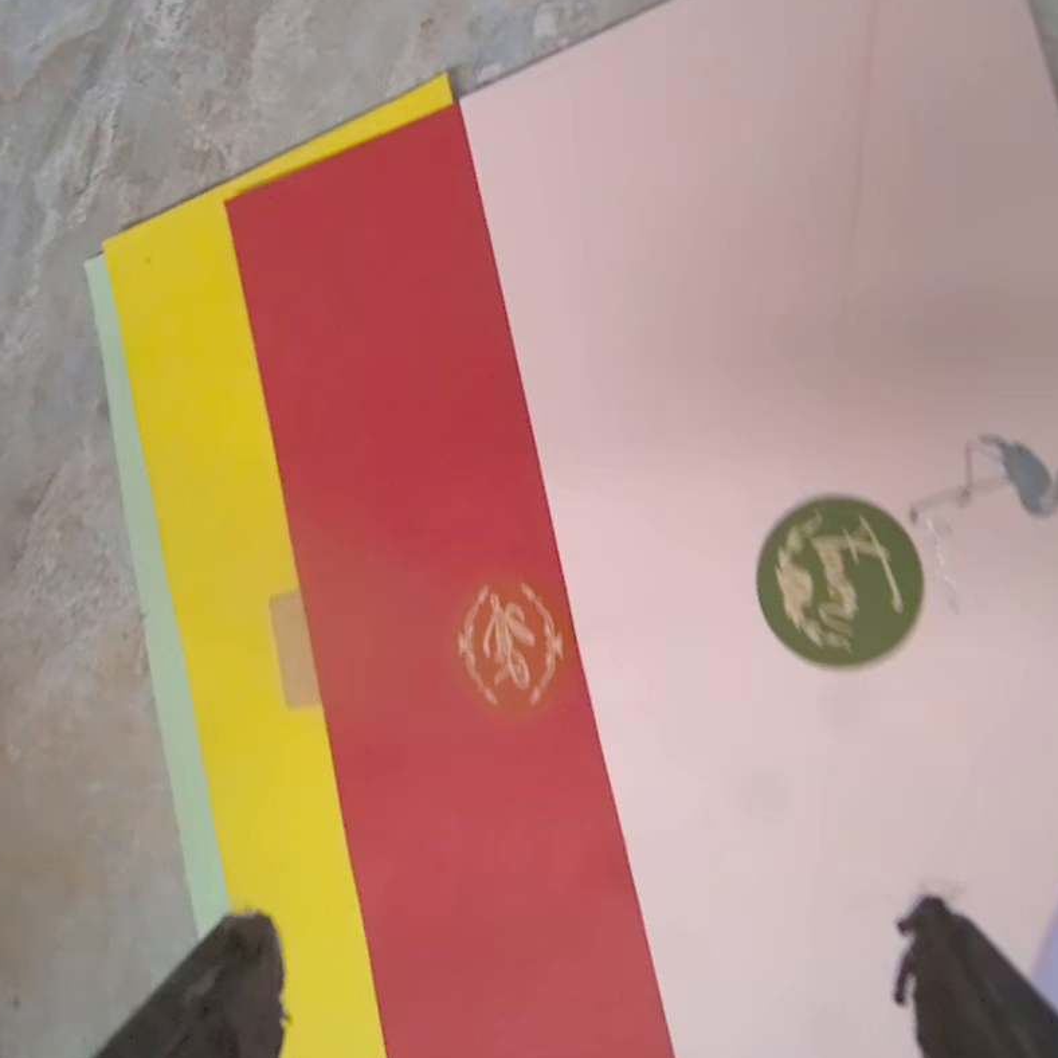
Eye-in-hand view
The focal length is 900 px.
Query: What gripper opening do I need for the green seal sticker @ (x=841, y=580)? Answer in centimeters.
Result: about 3.1 centimeters
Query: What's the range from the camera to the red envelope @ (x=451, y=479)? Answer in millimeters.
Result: about 211 millimeters
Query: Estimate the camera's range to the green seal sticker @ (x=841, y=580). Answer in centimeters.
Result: about 17.6 centimeters
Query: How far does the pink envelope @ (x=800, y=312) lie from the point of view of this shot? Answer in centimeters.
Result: about 17.9 centimeters
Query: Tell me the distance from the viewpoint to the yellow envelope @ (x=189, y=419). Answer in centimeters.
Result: about 24.3 centimeters
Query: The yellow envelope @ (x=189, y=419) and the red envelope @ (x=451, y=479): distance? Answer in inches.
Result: about 3.3 inches
